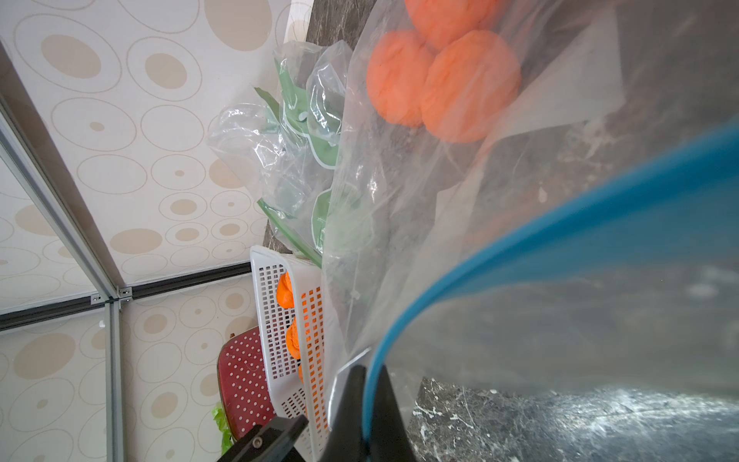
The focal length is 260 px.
Operator: Which would the camera see as farther away: the surface at (638, 369) or the surface at (131, 52)?
Robot: the surface at (131, 52)
Operator: Can you see whether the surface at (232, 421) or the surface at (547, 166) is farther from the camera?
Robot: the surface at (232, 421)
Operator: What is the depth value of the surface at (633, 448)? Roughly is fine.
Robot: about 174 millimeters
Operator: How far away from the viewer does the surface at (70, 367) sit? Roughly is fine.
Robot: about 671 millimeters
Operator: Where along the depth axis is the surface at (281, 319), counting from the camera? Roughly is fine.
Robot: about 595 millimeters
Operator: Using depth, how far is the surface at (638, 369) from the surface at (547, 166)? Roughly is fine.
Robot: about 136 millimeters
